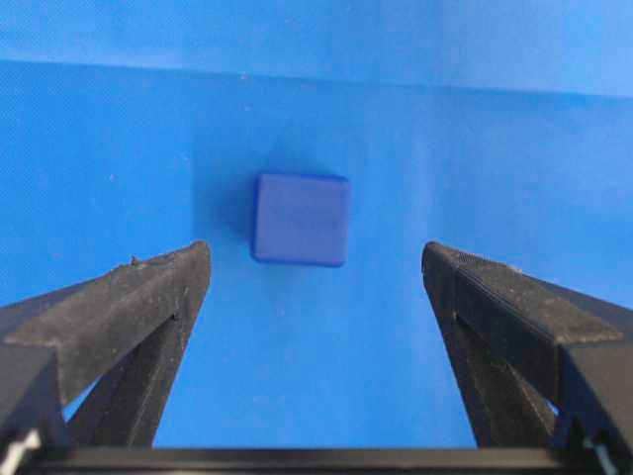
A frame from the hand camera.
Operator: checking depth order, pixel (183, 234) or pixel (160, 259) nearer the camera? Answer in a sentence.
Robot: Pixel (160, 259) is the nearer one.
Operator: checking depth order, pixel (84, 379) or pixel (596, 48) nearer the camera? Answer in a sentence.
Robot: Pretty sure it's pixel (84, 379).
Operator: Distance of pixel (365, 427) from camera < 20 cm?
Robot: Nope
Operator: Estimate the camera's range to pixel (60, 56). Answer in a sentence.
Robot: It's 28.7 cm away.
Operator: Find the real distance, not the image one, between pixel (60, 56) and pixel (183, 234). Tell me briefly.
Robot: Estimated: 9.8 cm.
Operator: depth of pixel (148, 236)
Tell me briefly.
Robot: Depth: 30.0 cm.
